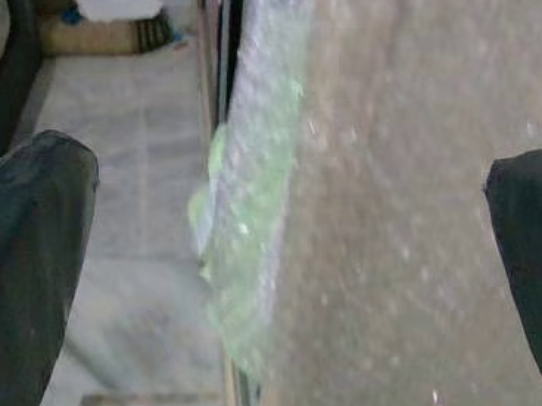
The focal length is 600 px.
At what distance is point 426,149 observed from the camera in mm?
177

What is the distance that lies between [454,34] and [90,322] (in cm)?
94.1

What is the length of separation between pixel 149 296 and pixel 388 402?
2.705 feet

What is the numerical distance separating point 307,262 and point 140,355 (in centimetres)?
80.7

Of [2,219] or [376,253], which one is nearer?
[2,219]

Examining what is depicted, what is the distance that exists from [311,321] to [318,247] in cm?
4.2

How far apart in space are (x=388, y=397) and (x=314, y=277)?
7.4cm

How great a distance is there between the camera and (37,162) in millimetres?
80

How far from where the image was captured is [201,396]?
926 millimetres

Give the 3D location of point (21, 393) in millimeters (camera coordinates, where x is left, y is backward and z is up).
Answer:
(30, -73, -23)

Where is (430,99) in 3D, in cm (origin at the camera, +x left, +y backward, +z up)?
(-4.4, -16.7, 2.9)

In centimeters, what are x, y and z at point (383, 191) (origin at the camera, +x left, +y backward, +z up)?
(-3.5, -18.9, 0.4)

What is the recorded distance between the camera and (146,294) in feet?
3.427

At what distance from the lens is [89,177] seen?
9.5cm

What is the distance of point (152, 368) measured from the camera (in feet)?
3.118

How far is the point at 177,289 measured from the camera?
3.478 feet

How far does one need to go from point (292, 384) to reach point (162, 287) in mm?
814

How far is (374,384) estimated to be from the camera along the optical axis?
0.838 feet

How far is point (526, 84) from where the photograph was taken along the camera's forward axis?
162 millimetres
